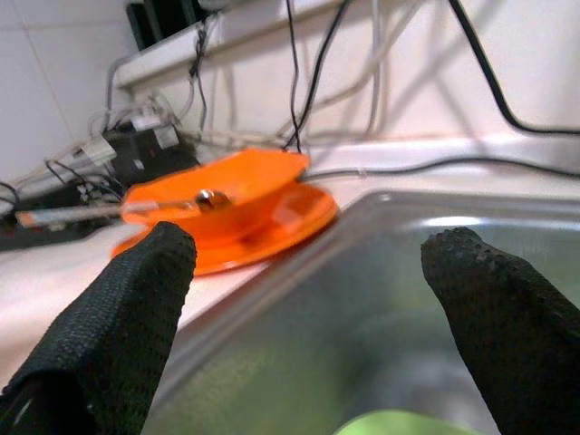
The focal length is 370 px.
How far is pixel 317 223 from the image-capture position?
31.8 centimetres

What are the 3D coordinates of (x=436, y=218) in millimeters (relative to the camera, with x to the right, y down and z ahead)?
(126, 6, 301)

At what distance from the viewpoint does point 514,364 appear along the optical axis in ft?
0.224

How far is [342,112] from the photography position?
0.457 m

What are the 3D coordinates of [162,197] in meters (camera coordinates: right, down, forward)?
(-0.137, -0.016, 0.403)

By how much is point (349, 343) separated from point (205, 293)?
0.126m

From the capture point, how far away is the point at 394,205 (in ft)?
1.115

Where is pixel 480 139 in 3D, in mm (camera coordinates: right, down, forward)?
(199, -73, 365)

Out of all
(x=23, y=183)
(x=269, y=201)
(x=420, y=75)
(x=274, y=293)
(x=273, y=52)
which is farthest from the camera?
(x=23, y=183)

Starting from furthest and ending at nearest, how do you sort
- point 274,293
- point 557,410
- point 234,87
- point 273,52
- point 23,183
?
point 23,183, point 234,87, point 273,52, point 274,293, point 557,410

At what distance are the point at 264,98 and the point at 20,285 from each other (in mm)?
387

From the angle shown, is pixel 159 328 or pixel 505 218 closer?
pixel 159 328

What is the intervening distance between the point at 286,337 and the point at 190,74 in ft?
1.280

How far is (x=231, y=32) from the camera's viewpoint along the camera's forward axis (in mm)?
502

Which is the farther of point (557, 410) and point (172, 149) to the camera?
point (172, 149)

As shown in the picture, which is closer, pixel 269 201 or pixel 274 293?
pixel 274 293

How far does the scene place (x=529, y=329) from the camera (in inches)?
2.58

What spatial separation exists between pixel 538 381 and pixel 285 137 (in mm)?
467

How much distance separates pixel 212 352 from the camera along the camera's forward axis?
0.724ft

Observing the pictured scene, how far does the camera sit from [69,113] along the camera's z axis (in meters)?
0.726

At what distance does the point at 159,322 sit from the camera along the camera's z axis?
7.3 centimetres

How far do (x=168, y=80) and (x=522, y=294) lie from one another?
731 mm

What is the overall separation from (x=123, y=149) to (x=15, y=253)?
0.235 m
